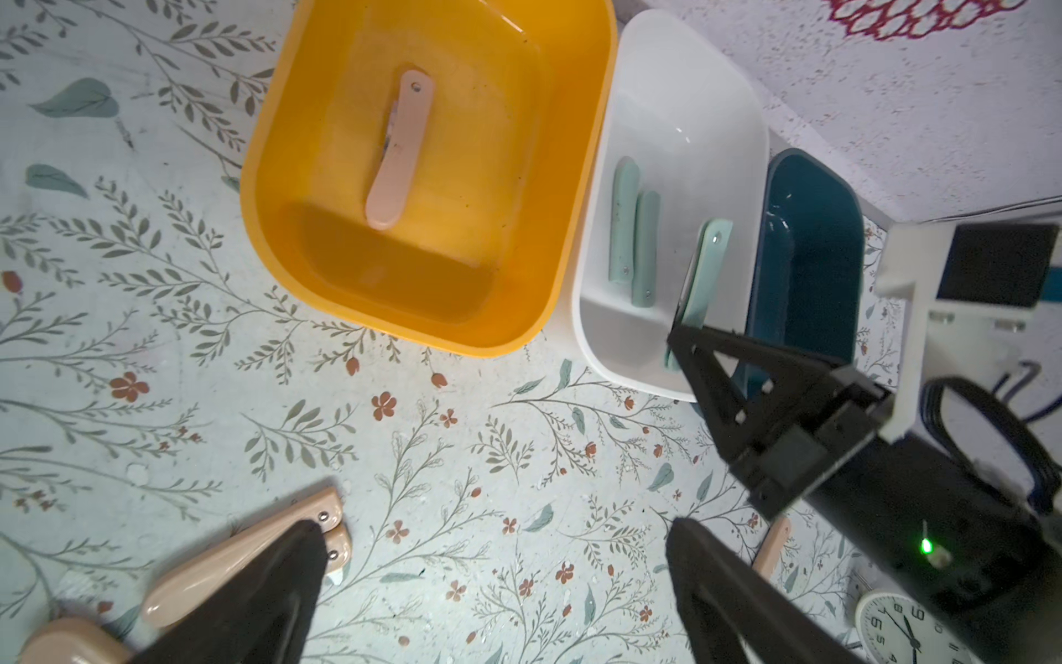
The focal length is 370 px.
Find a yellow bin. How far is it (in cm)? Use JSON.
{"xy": [451, 280], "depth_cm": 25.8}
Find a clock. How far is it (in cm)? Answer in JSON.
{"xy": [901, 634], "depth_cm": 44.2}
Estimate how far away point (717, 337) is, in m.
0.23
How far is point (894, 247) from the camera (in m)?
0.18
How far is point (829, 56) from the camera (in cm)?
34.8
